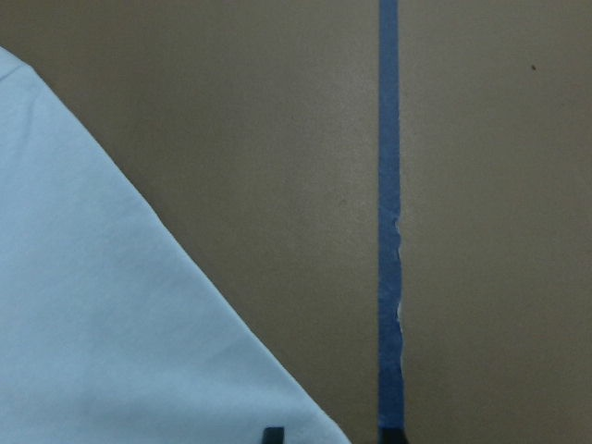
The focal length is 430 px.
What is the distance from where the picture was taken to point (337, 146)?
204 millimetres

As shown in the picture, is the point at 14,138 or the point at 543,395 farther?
the point at 14,138

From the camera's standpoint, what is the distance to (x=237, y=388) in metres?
0.167

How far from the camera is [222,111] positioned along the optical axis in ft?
0.685

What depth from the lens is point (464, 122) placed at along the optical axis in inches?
8.29

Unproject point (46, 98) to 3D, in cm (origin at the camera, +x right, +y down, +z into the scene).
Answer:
(-12.2, -5.9, 20.8)

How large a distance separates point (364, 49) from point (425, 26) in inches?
1.46

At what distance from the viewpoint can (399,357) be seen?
17.2cm

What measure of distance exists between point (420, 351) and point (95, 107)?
0.610 feet

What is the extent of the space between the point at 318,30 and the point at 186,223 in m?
0.125

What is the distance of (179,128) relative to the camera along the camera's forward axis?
20.5cm

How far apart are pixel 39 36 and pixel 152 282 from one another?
0.148 m

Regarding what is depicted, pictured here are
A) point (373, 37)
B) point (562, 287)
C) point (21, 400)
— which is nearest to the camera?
point (21, 400)

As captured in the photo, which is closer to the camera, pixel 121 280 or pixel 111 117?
pixel 121 280

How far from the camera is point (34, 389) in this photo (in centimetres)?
16.4

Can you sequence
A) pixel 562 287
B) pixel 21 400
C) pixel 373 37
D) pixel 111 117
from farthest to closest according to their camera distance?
pixel 373 37 → pixel 111 117 → pixel 562 287 → pixel 21 400

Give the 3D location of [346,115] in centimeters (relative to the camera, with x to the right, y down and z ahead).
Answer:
(2.4, -5.2, 21.0)

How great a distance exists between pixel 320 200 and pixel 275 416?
0.092m

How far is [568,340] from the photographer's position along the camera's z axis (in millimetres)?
177

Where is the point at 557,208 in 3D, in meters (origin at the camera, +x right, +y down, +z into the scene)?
(0.120, -0.006, 0.197)

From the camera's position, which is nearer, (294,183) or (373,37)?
(294,183)

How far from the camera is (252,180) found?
197 mm
